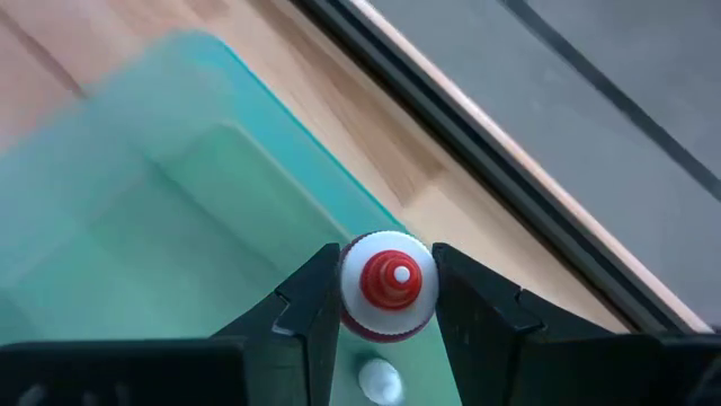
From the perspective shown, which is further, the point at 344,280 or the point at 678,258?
the point at 678,258

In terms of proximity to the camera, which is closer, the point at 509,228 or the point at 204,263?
the point at 204,263

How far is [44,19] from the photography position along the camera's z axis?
215 mm

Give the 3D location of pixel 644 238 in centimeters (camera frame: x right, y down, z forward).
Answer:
(90.2, 11.3, 115.2)

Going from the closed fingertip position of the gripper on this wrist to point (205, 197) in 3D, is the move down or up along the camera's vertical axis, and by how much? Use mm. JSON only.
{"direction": "up", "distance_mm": 21}

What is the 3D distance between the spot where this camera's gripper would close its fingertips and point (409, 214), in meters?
0.117

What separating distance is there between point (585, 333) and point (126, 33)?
0.892 ft

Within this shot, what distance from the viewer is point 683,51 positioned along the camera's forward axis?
4.528ft

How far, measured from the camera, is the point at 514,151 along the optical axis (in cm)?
22.7

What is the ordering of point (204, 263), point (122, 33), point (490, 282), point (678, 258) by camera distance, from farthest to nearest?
1. point (678, 258)
2. point (122, 33)
3. point (204, 263)
4. point (490, 282)

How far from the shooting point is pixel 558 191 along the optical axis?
0.225 meters

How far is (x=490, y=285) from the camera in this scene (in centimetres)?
8.0

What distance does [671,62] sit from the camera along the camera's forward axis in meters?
1.356

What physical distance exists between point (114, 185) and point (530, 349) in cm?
21.8

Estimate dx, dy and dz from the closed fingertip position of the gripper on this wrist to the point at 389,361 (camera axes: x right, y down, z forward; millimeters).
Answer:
(5, 70, 95)

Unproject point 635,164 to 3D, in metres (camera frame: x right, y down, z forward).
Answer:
(0.926, -0.130, 1.221)

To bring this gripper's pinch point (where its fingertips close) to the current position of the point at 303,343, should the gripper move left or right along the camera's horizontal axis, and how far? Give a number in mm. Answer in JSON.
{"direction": "left", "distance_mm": 20}

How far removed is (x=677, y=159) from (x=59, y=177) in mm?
1654

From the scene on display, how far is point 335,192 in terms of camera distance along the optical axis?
219 mm

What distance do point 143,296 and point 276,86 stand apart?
141mm

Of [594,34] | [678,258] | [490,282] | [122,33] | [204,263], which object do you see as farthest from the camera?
[594,34]

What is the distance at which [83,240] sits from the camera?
19.3cm

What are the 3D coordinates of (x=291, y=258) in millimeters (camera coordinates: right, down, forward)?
(-39, 32, 208)

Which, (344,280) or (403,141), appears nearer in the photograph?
(344,280)

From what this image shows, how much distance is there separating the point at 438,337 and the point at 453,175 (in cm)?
9.9

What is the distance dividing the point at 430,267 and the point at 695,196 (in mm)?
1606

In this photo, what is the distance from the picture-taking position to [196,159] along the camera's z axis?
211mm
